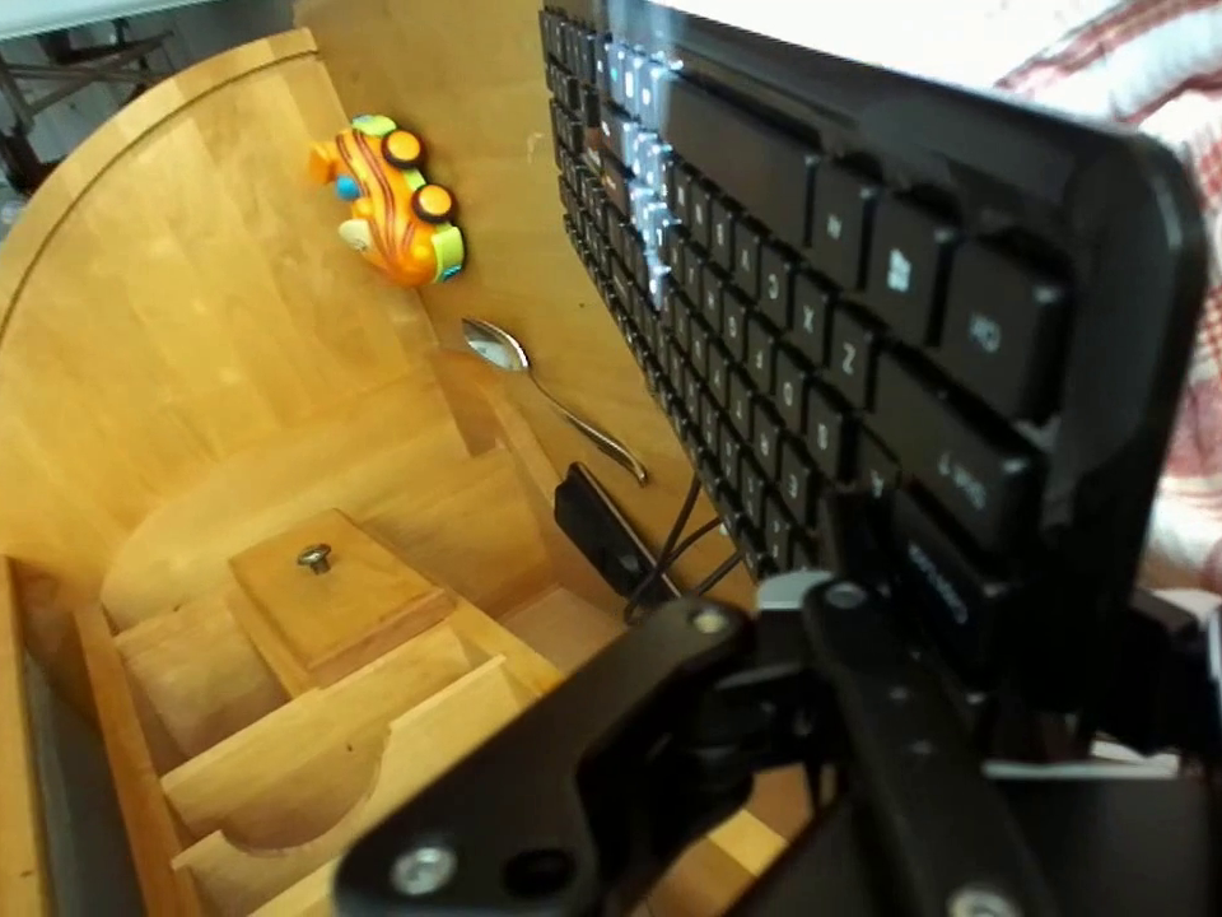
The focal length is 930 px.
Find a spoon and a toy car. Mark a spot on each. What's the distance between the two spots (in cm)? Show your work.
Spoon: pixel (498, 345), depth ≈ 70.6 cm
Toy car: pixel (397, 203), depth ≈ 66.1 cm
Difference in the image plane ≈ 11.2 cm
Depth difference = 70.6 - 66.1 = 4.5 cm
Distance = √(difference in the image plane² + depth difference²) = √(11.2² + 4.5²) = 12.1 cm
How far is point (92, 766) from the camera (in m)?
0.510
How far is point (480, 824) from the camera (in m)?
0.085
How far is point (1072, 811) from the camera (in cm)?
9.0
